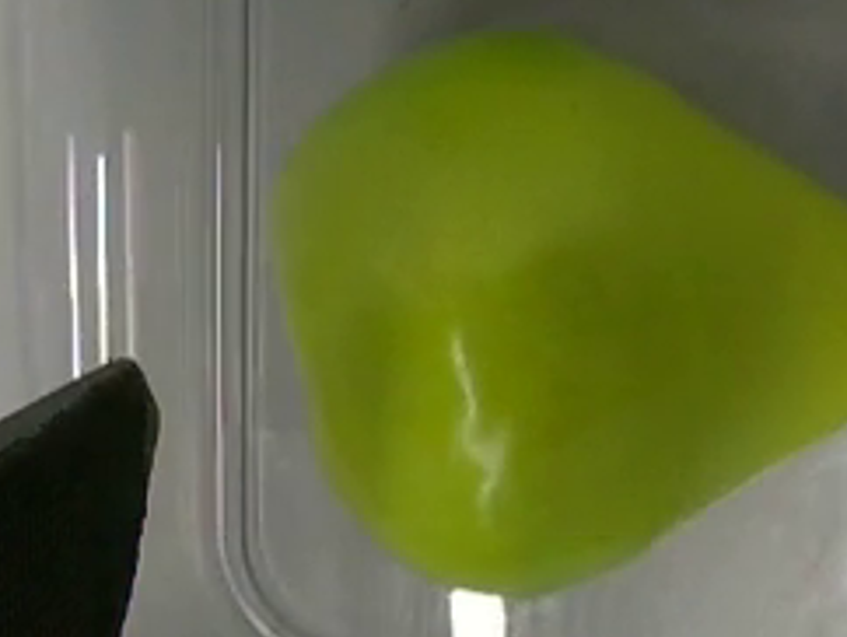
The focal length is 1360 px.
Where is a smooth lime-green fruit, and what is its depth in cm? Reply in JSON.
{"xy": [575, 309], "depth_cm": 16.7}
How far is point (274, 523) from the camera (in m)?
0.256
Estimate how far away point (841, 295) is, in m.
0.192
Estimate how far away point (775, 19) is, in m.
0.222
